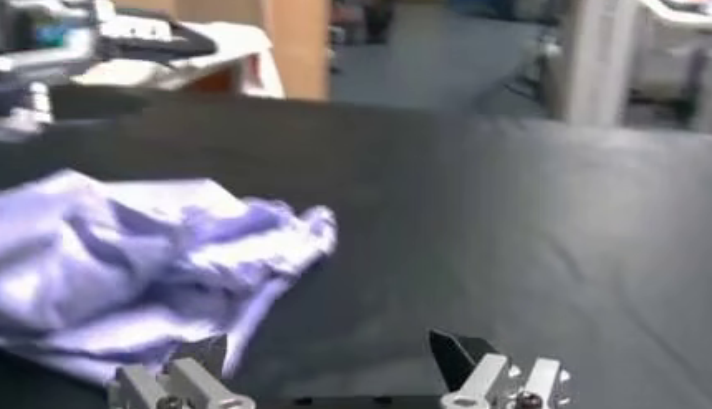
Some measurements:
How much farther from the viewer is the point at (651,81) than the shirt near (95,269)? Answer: 320.2 cm.
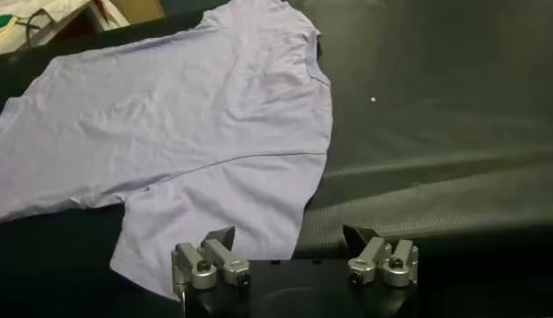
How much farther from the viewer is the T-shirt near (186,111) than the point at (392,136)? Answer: 8.1 cm.
